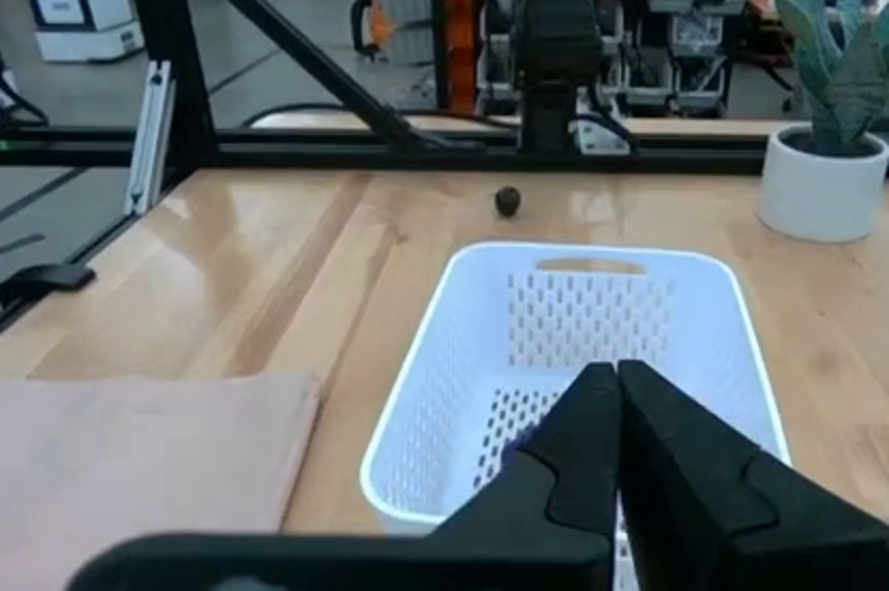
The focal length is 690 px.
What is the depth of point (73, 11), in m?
4.567
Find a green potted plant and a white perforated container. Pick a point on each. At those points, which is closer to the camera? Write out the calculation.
Green potted plant: at (857, 56), depth ~ 53.7 cm
White perforated container: at (545, 309), depth ~ 40.5 cm
Compare the depths: 40.5 < 53.7
Closer to the camera: white perforated container
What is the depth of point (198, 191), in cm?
68.0
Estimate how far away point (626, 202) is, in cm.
67.4
